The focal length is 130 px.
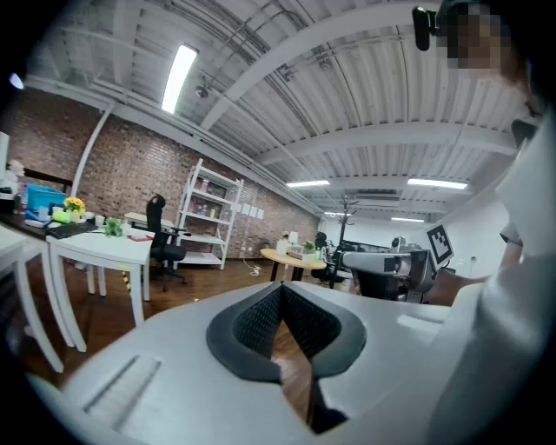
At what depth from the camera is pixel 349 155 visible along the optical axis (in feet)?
8.359

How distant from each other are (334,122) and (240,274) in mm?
3265

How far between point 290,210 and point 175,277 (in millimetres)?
3901

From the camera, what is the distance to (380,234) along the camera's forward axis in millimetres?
4271

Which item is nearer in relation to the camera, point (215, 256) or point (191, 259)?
point (191, 259)

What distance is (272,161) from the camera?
3.109 metres

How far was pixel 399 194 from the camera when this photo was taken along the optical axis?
3280mm

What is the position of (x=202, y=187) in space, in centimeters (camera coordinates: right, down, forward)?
(-136.2, -54.8, 215.6)

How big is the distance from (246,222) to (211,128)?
97.60 inches

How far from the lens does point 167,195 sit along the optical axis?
7.242 ft

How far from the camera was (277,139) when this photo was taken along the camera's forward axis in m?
2.661

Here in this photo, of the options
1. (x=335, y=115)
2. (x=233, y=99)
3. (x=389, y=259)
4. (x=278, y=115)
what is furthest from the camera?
(x=278, y=115)

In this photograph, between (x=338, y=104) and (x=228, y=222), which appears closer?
(x=338, y=104)

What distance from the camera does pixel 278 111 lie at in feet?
6.225

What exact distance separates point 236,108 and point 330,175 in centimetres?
301.4

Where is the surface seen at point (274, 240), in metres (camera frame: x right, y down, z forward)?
(-0.132, 0.739, 4.196)

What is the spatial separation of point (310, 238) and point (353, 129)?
4612 mm

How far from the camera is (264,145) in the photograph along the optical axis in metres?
2.920

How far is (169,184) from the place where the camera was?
2221 mm

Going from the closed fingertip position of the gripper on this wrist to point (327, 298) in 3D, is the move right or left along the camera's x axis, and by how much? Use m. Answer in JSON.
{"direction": "right", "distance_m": 0.027}

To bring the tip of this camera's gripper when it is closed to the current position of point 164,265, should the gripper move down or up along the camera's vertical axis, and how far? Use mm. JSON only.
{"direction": "down", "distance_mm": 658}

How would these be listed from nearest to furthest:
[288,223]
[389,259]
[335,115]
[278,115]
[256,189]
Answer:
[389,259]
[335,115]
[278,115]
[256,189]
[288,223]

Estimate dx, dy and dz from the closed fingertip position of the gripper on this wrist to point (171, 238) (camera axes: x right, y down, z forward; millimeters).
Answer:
(-1676, 278, 1601)

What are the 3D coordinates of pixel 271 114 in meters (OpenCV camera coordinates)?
(-0.118, -1.833, 1.974)

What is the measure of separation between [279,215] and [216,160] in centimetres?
250.1

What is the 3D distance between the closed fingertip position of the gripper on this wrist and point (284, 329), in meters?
1.543
